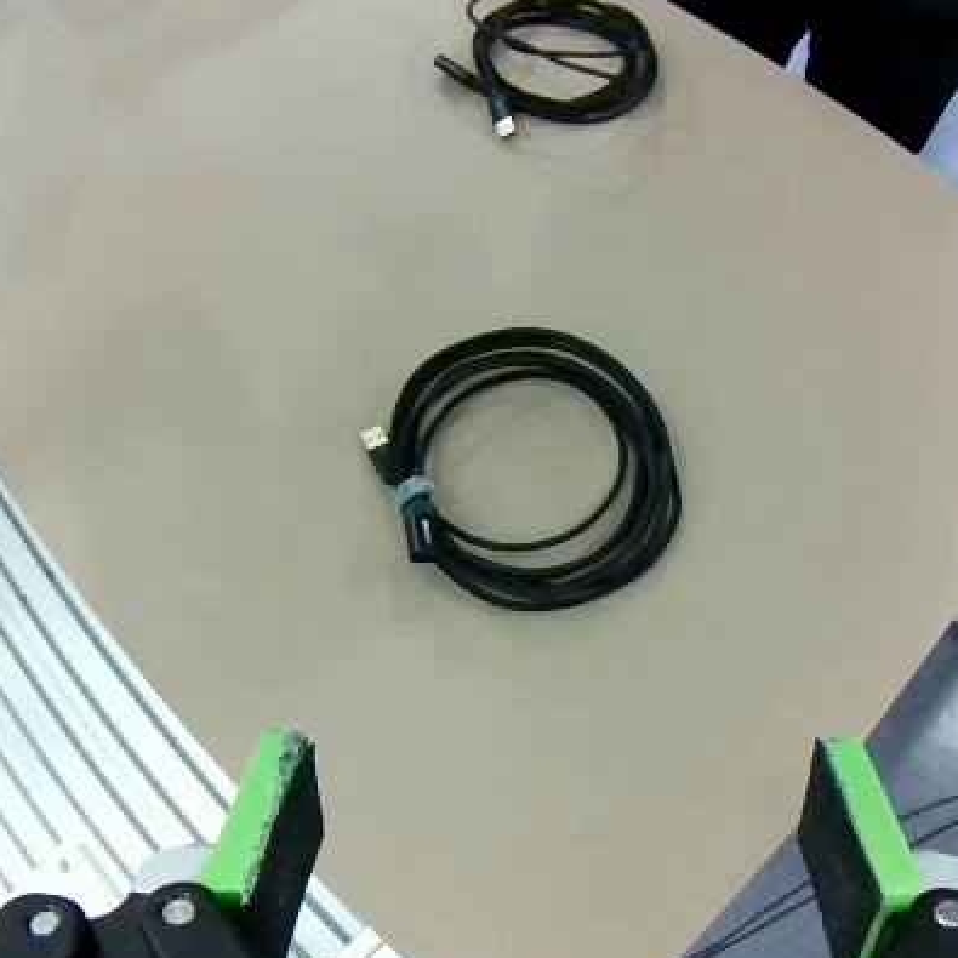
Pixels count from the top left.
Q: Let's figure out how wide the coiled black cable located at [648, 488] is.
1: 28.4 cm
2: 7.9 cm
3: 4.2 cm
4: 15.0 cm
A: 4
